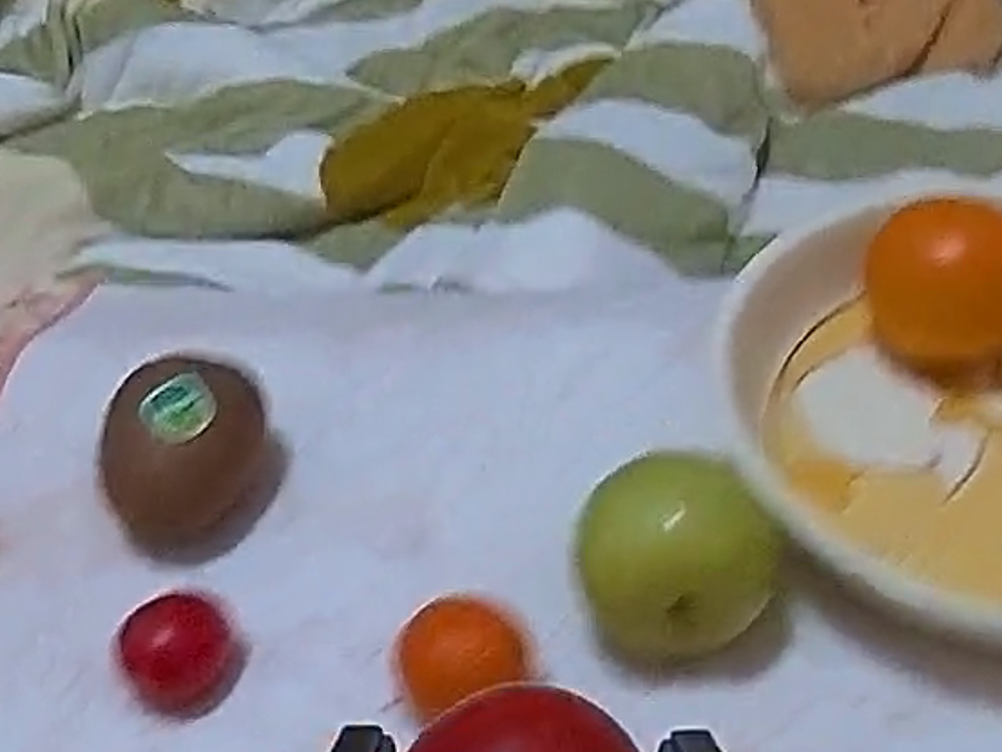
To drag the tiny red fruit at column 178, row 651 away from the small orange fruit at column 464, row 651, should I pull it rightward in the picture?
No.
If the tiny red fruit at column 178, row 651 slides left in the image, does the sideways gap between it and the small orange fruit at column 464, row 651 get smaller?
No.
